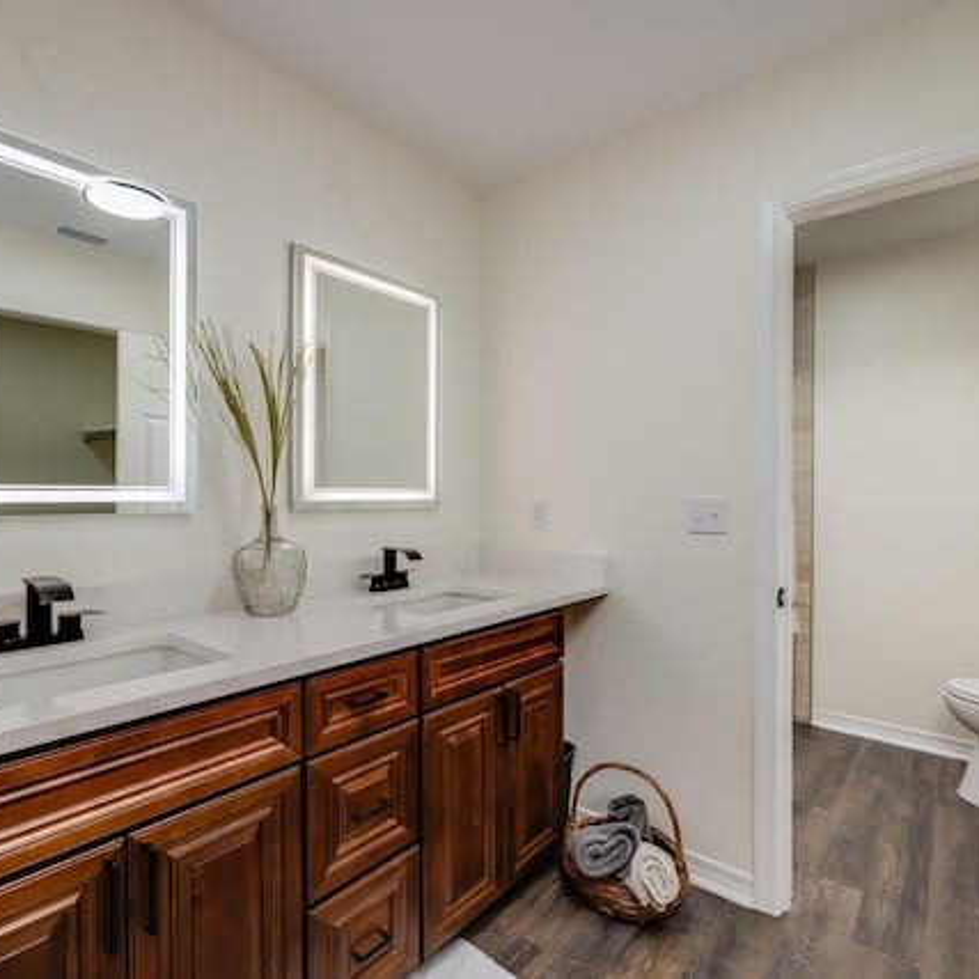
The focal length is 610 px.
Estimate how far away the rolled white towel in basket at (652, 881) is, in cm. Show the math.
Endpoints: (665, 851), (640, 905)
True size ≈ 16.6 cm
Apparent size = √((665 − 640)² + (905 − 851)²) = 60 px
Distance from the camera = focal length × true size ÷ apparent size = 610 × 16.6 ÷ 60 = 168.8 cm
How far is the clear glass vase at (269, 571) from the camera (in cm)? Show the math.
Endpoints: (272, 513), (271, 617)
True size ≈ 26.8 cm
Apparent size = √((272 − 271)² + (617 − 513)²) = 104 px
Distance from the camera = focal length × true size ÷ apparent size = 610 × 26.8 ÷ 104 = 157.2 cm
